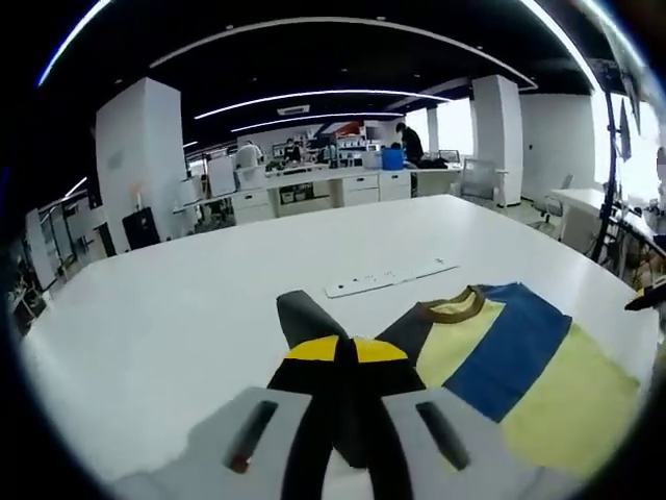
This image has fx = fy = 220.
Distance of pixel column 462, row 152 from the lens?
~4.66 meters
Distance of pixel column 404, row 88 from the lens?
~4.53 meters
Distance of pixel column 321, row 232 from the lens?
~0.70 meters
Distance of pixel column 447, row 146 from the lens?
~5.10 meters
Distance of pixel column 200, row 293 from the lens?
~0.43 meters
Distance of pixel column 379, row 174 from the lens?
~2.31 meters
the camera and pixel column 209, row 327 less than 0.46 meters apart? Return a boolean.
true
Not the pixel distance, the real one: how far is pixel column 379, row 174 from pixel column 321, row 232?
~1.83 meters
